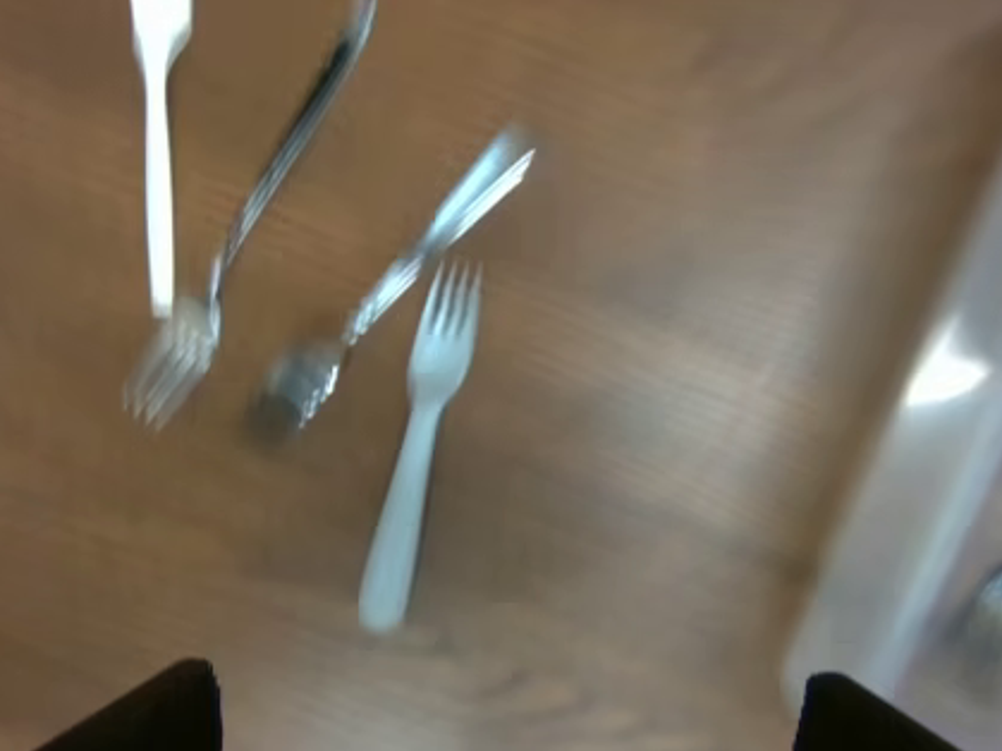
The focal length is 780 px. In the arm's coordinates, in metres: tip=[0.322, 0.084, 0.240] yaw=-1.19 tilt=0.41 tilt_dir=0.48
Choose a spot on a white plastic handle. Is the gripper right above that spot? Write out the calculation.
White plastic handle: pixel (398, 536)
Where the gripper would land: (533, 472)
Error right in the picture ≈ -0.059 m
Error up in the picture ≈ -0.030 m
Picture right, in the arm's axes = (cos(yaw), sin(yaw)) = (cos(-1.19), sin(-1.19)) = (0.372, -0.928)
Picture up, in the arm's axes = (-sin(yaw), cos(yaw)) = (0.928, 0.372)
Move = error right · picture right + error up · picture up = -0.059 · (0.372, -0.928) + (-0.030) · (0.928, 0.372) = (-0.050, 0.044) m
Goal = tip + move = (0.322, 0.084) + (-0.050, 0.044) = (0.272, 0.128) m
Distance to move = √((-0.050)² + 0.044²) = 0.067 m
Lined up (within 0.02 m)? 0.067 ≥ 0.02, so no
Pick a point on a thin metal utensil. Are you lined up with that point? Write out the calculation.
Thin metal utensil: pixel (302, 376)
Where the gripper would land: (533, 472)
Error right in the picture ≈ -0.102 m
Error up in the picture ≈ 0.040 m
Picture right, in the arm's axes = (cos(yaw), sin(yaw)) = (cos(-1.19), sin(-1.19)) = (0.372, -0.928)
Picture up, in the arm's axes = (-sin(yaw), cos(yaw)) = (0.928, 0.372)
Move = error right · picture right + error up · picture up = -0.102 · (0.372, -0.928) + 0.040 · (0.928, 0.372) = (-0.001, 0.110) m
Goal = tip + move = (0.322, 0.084) + (-0.001, 0.110) = (0.321, 0.194) m
Distance to move = √((-0.001)² + 0.110²) = 0.110 m
Lined up (within 0.02 m)? 0.110 ≥ 0.02, so no
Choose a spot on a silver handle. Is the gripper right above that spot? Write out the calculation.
Silver handle: pixel (498, 171)
Where the gripper would land: (533, 472)
Error right in the picture ≈ -0.017 m
Error up in the picture ≈ 0.130 m
Picture right, in the arm's axes = (cos(yaw), sin(yaw)) = (cos(-1.19), sin(-1.19)) = (0.372, -0.928)
Picture up, in the arm's axes = (-sin(yaw), cos(yaw)) = (0.928, 0.372)
Move = error right · picture right + error up · picture up = -0.017 · (0.372, -0.928) + 0.130 · (0.928, 0.372) = (0.114, 0.064) m
Goal = tip + move = (0.322, 0.084) + (0.114, 0.064) = (0.436, 0.148) m
Distance to move = √(0.114² + 0.064²) = 0.131 m
Lined up (within 0.02 m)? 0.131 ≥ 0.02, so no
